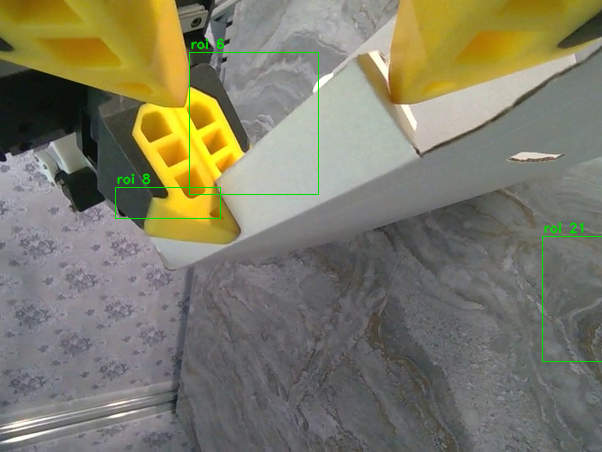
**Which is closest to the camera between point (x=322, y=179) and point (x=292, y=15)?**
When point (x=322, y=179) and point (x=292, y=15) are compared by distance to the camera, the closer is point (x=322, y=179).

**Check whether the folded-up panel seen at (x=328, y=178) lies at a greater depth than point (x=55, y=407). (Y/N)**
N

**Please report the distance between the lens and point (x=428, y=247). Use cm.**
By my estimate, point (x=428, y=247) is 27.7 cm from the camera.

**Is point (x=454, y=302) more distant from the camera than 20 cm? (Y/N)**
Y

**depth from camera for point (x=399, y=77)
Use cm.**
From the lens, point (x=399, y=77) is about 8.6 cm away.

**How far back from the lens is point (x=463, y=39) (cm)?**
The scene depth at point (x=463, y=39) is 6.1 cm.

